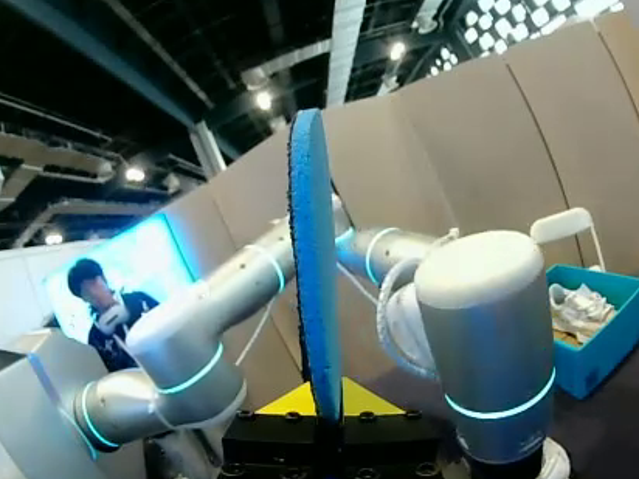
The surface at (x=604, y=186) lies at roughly 1.5 meters from the camera.
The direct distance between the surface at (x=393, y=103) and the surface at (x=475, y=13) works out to 4.0 meters.
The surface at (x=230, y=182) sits 2.0 meters from the camera.
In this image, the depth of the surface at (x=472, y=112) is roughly 1.8 meters.
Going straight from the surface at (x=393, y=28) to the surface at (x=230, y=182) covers 4.9 meters.
